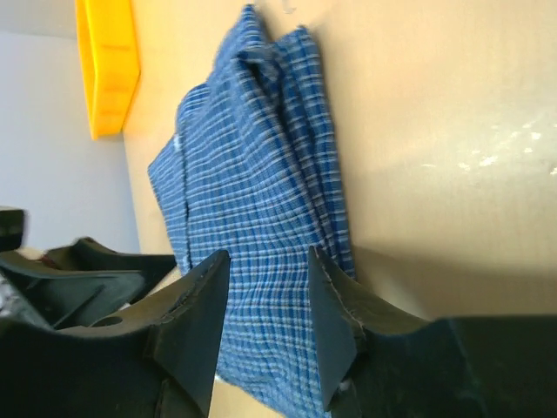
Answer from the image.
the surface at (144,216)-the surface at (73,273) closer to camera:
The surface at (73,273)
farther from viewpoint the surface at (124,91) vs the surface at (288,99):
The surface at (124,91)
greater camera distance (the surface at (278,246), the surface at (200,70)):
The surface at (200,70)
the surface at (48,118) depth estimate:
75 cm
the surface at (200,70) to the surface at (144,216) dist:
43 cm
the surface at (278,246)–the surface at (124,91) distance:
49 cm
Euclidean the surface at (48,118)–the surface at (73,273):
60 cm
